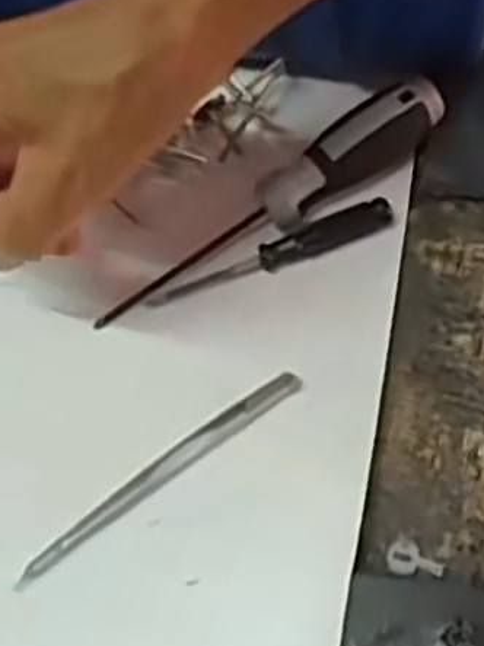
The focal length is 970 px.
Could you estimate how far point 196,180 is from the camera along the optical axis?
0.37m

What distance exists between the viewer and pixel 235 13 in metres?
0.27

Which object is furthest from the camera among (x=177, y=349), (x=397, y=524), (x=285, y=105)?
(x=285, y=105)

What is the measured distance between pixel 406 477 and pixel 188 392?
0.08 meters

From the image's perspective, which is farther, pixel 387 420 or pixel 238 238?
pixel 238 238

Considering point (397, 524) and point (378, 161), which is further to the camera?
point (378, 161)

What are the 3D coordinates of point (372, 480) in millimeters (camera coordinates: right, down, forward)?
(42, 50, 311)

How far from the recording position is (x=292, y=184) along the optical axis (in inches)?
13.56

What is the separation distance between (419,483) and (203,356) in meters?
0.09

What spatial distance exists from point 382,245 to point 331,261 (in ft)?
0.06

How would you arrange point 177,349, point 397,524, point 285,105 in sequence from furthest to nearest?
point 285,105 → point 177,349 → point 397,524

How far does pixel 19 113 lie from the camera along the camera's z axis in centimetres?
27.6

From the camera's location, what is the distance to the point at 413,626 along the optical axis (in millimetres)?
279

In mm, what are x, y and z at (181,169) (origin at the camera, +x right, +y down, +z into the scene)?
(-23, -60, 376)

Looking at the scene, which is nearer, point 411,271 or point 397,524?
point 397,524

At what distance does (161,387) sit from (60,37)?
0.403 feet

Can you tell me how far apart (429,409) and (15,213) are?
0.477 feet

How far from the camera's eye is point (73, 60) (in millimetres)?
270

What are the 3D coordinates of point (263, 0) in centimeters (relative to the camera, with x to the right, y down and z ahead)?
(0.6, -9.2, 27.2)

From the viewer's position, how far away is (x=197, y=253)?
0.35 meters

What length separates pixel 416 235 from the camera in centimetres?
35.3

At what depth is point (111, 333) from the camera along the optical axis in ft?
1.14

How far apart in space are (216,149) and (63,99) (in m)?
0.11
